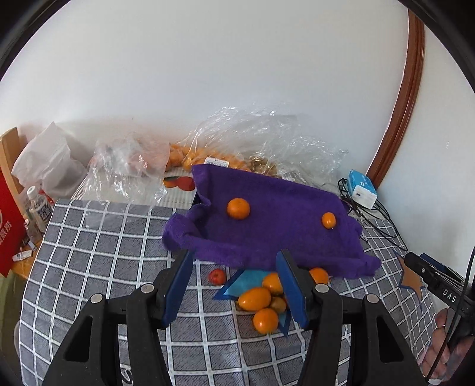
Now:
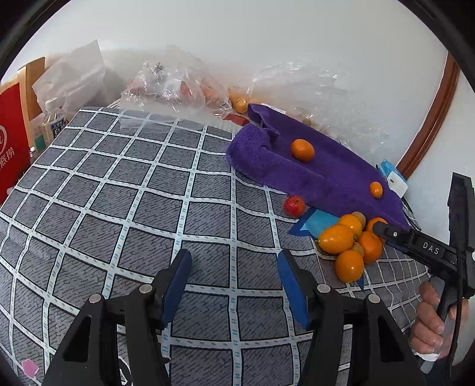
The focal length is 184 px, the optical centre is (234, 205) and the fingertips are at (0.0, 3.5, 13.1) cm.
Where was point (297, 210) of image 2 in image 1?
[217, 281]
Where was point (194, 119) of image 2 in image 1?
[142, 200]
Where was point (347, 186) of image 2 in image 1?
[290, 229]
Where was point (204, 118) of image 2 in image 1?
[152, 195]
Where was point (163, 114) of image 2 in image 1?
[116, 202]
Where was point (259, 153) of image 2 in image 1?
[183, 241]
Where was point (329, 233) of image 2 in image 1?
[244, 297]
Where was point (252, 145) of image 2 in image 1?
[177, 235]
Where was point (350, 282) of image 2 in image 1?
[269, 331]
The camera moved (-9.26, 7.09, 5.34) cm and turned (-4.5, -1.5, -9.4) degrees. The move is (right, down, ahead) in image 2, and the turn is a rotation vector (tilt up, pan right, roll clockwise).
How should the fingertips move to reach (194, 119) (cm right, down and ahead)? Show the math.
Match in image 1: (142, 200)
Lens distortion: too large to triangulate
Depth by eye: about 24.3 cm
Right of the camera: about -5.9 cm
Down from the camera: about -12.7 cm
From the fingertips = (right, down, depth) - fingertips = (-5.9, -12.7, 24.3) - (0.0, 3.5, 13.1) = (-5.9, -16.2, 11.2) cm
Between the fingers? no
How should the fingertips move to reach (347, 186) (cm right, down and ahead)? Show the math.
Match in image 1: (290, 229)
Lens distortion: too large to triangulate
Depth by eye: about 28.0 cm
Right of the camera: about 20.0 cm
Down from the camera: about -3.5 cm
From the fingertips = (right, down, depth) - fingertips = (20.0, -3.5, 28.0) - (0.0, 3.5, 13.1) = (20.0, -7.0, 14.9) cm
Between the fingers? no
